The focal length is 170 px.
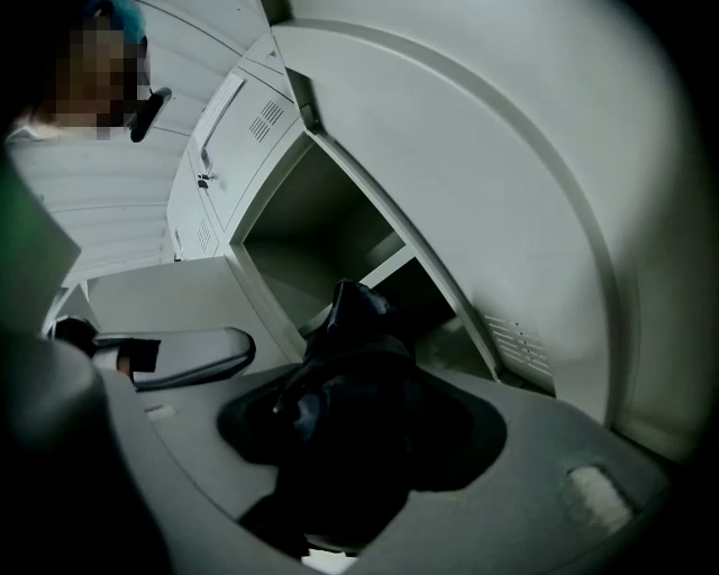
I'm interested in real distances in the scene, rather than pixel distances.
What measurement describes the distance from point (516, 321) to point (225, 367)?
20.5 cm

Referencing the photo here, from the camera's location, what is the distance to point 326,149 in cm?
17.2

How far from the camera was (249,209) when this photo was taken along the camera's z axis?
0.240 meters

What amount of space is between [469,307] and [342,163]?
0.214 m

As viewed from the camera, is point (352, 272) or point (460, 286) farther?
point (352, 272)

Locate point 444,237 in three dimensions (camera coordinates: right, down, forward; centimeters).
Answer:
(7.1, -3.9, 13.4)

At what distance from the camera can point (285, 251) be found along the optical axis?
1.453ft

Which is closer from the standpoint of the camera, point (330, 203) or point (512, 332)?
point (512, 332)

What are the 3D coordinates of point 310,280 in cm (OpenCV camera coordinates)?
(-13.7, -1.0, 45.5)

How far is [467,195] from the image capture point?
0.078 metres

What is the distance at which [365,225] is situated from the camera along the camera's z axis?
1.896ft

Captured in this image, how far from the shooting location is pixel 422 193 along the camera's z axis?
0.117 metres

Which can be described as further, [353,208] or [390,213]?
[353,208]

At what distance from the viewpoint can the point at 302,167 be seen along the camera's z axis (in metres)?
0.276

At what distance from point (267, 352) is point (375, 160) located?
31.1 cm

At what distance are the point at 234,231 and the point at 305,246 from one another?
27.8 centimetres

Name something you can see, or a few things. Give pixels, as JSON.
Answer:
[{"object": "dark folded umbrella", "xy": [348, 393]}]

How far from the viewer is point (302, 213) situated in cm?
40.7
